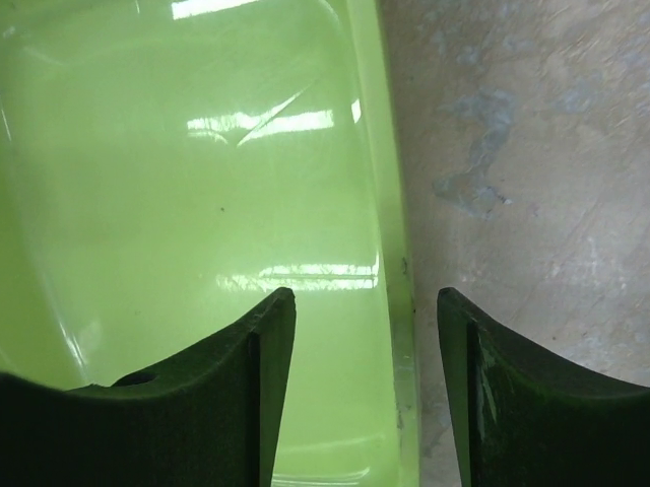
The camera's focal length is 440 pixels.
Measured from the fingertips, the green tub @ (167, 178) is 156 millimeters away.
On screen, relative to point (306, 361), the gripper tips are higher.
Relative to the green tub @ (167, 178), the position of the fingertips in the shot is lower.
